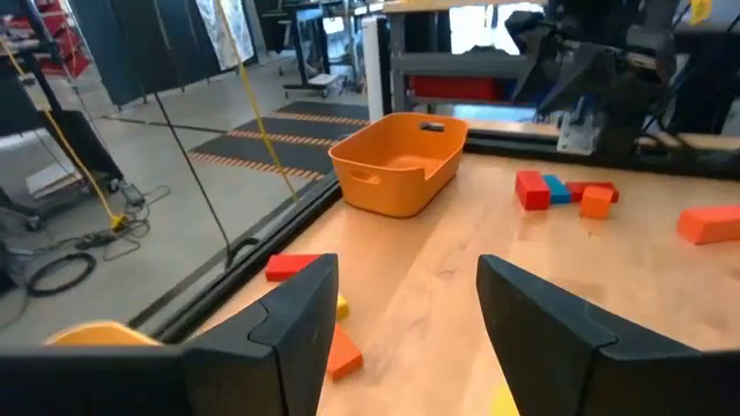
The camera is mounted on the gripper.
Robot self-check: advance 660 mm in gripper direction; still short of the orange block at (708, 223)? Write 1 for yes and 0 for no.
0
Estimate how far from the lens the orange cube at (597, 195) is. In millimeters, please.
456 mm
Looking at the image, is the orange cube at (597, 195) situated on the gripper's left or right?
Right
Tell me whether the orange block at (708, 223) is left or right of the end effector.
Right
